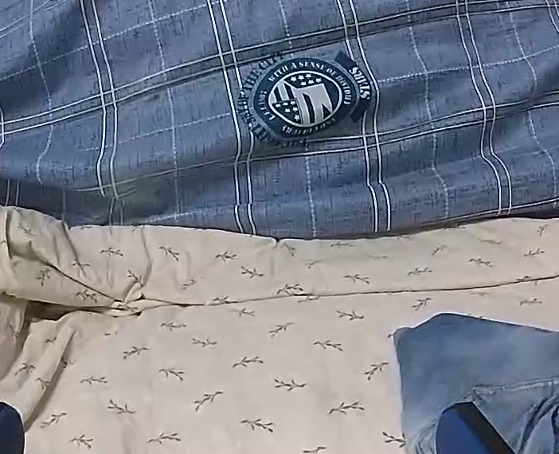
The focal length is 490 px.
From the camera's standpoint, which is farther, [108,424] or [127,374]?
[127,374]

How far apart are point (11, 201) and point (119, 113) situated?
175 millimetres

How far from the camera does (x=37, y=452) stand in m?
0.330

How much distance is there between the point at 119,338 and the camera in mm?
458

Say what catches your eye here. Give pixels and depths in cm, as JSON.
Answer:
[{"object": "round badge", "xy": [309, 103], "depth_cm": 56.3}]

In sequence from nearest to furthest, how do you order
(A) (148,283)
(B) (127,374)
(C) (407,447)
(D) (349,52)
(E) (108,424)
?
1. (C) (407,447)
2. (E) (108,424)
3. (B) (127,374)
4. (A) (148,283)
5. (D) (349,52)

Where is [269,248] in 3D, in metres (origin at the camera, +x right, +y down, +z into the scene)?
(-0.012, 0.025, 0.572)

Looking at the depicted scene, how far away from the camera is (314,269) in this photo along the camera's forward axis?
20.82 inches

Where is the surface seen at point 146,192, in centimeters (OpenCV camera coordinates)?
(-15.3, -4.1, 55.1)

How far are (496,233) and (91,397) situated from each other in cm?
47.7

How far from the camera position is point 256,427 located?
0.347 m

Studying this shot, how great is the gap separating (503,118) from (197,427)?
514mm

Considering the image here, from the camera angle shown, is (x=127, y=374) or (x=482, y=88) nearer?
(x=127, y=374)

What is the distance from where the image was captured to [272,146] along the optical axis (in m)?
0.561

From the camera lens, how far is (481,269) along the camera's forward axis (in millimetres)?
499

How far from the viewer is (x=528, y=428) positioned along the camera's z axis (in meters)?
0.264

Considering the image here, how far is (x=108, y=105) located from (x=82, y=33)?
0.348 ft

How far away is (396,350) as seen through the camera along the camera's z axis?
0.411 metres
